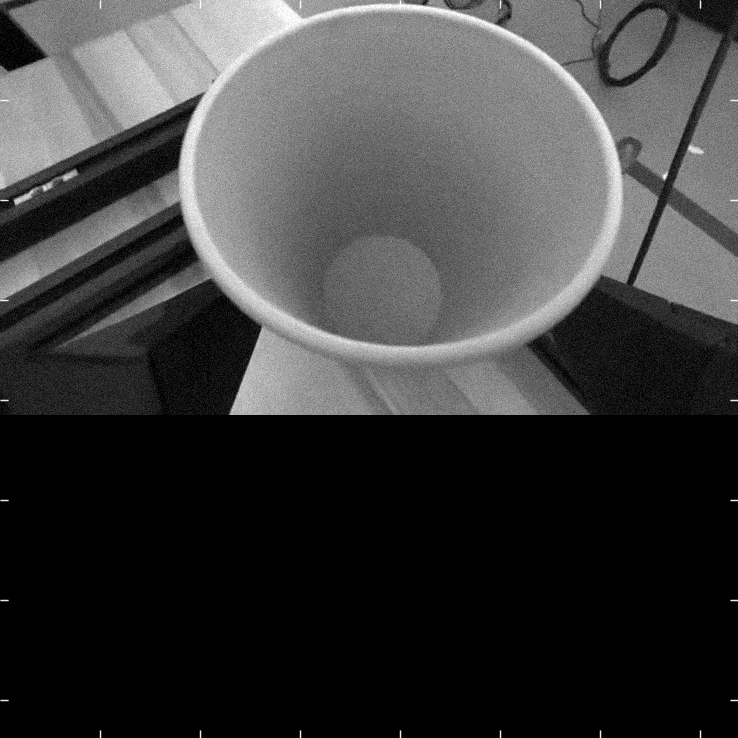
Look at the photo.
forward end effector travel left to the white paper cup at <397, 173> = 19 millimetres
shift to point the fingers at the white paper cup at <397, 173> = 2 millimetres left and 26 millimetres up
